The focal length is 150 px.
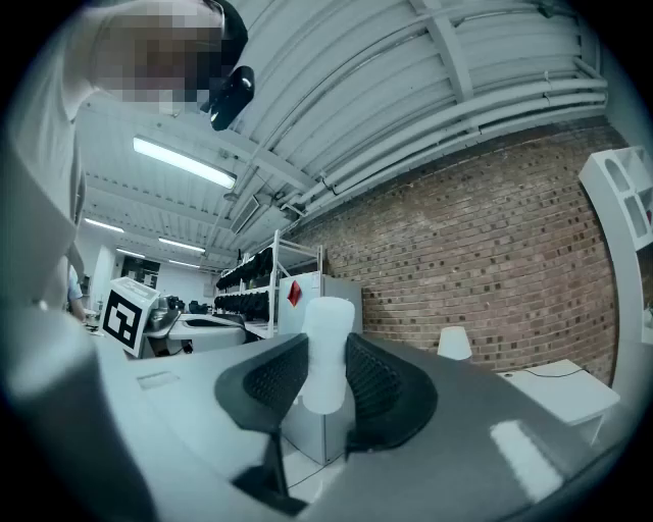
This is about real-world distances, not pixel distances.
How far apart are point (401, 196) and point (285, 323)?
1.467 meters

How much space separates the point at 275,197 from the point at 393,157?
1593mm

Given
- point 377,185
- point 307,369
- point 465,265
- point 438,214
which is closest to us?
point 307,369

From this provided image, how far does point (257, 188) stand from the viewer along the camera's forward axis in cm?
192.2

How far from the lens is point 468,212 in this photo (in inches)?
33.99

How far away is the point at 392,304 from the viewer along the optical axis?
116.9 centimetres

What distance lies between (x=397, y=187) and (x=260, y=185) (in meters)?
1.699

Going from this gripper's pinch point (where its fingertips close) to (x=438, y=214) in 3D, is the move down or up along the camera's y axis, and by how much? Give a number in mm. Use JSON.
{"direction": "up", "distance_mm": 402}

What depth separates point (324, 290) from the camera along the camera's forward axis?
38.58 inches

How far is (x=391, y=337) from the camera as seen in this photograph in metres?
1.108

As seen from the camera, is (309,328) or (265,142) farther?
(265,142)

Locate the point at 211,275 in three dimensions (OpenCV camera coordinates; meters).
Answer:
(-4.032, 0.561, 4.560)

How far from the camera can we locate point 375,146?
41.07 inches

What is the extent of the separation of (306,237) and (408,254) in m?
1.405

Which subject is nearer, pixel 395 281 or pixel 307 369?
pixel 307 369

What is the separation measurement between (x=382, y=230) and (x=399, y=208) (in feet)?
0.838

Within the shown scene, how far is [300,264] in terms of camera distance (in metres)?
1.960

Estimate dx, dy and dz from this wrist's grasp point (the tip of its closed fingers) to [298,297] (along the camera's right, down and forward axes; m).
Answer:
(-0.204, 0.209, 0.935)

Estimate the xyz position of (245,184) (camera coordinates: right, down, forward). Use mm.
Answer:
(-1129, -1024, 1820)

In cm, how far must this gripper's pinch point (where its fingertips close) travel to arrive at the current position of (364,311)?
133.0

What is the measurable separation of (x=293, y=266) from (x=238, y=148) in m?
1.506

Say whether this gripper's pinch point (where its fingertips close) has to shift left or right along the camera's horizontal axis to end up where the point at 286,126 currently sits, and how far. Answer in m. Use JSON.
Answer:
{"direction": "left", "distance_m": 0.388}

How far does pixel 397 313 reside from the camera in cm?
112.3

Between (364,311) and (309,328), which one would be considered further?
(364,311)

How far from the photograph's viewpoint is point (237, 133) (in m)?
1.103

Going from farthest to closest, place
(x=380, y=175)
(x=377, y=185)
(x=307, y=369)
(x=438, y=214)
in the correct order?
(x=377, y=185)
(x=380, y=175)
(x=438, y=214)
(x=307, y=369)

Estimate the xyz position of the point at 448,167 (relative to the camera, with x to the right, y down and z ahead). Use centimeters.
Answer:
(100.1, -77.1, 98.7)
